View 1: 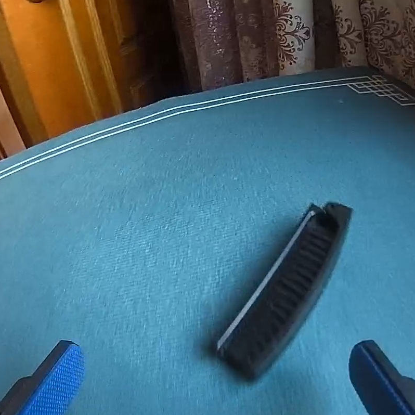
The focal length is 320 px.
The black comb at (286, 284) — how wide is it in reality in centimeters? 2.6 cm
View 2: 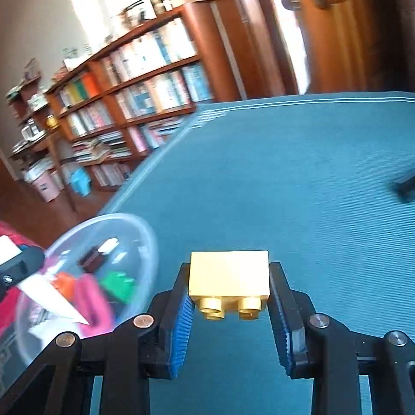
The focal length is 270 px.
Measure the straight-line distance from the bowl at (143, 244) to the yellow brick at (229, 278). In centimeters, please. 19.1 cm
